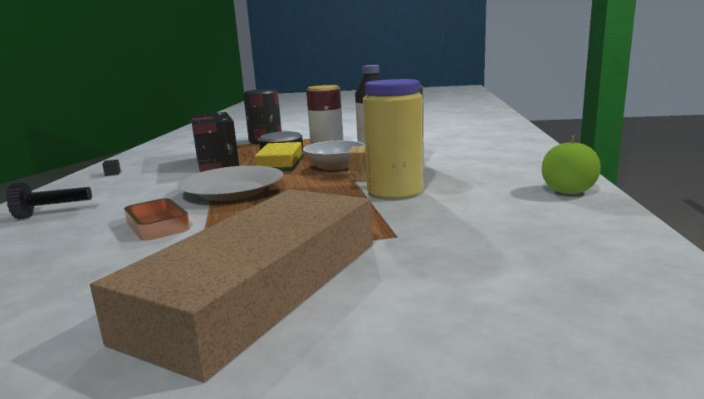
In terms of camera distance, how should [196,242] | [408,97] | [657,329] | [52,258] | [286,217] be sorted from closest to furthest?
1. [657,329]
2. [196,242]
3. [286,217]
4. [52,258]
5. [408,97]

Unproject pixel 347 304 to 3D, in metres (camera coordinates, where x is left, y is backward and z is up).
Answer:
(0.004, -0.432, -0.088)

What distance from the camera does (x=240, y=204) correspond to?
27.84 inches

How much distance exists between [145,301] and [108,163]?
2.104 ft

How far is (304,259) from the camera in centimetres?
43.3

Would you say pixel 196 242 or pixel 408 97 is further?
pixel 408 97

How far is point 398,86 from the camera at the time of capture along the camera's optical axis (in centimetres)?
64.7

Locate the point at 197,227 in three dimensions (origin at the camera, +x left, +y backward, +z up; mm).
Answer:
(191, -633, -34)

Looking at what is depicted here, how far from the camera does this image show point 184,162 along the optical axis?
0.98m

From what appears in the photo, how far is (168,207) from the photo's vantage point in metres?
0.68

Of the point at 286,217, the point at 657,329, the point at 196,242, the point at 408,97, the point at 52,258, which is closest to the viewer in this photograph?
the point at 657,329

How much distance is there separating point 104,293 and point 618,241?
47.8 cm

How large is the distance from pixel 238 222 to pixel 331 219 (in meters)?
0.09

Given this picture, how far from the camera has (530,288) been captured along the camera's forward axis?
0.44m

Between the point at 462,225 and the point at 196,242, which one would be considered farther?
the point at 462,225

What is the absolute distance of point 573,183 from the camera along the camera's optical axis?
2.127 feet

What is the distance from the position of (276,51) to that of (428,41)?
0.61 m

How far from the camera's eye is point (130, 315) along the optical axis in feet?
1.18

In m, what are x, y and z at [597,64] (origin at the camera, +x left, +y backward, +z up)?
(-0.891, -1.866, 0.490)

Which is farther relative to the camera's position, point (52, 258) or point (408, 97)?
point (408, 97)

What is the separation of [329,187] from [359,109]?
0.774 feet

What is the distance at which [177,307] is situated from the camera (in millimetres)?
333

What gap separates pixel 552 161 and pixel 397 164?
198mm
